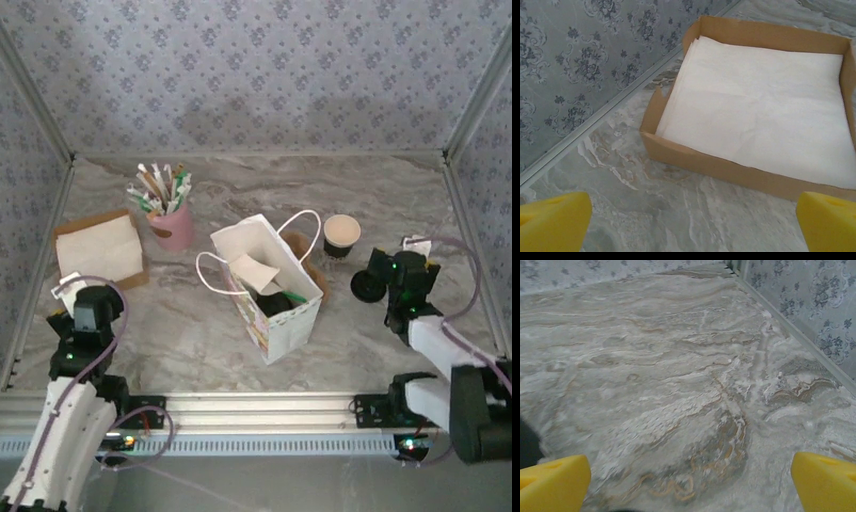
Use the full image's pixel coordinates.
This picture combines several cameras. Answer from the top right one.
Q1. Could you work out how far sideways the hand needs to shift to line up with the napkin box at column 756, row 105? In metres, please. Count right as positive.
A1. 0.076

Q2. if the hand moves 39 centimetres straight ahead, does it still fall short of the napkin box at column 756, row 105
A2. no

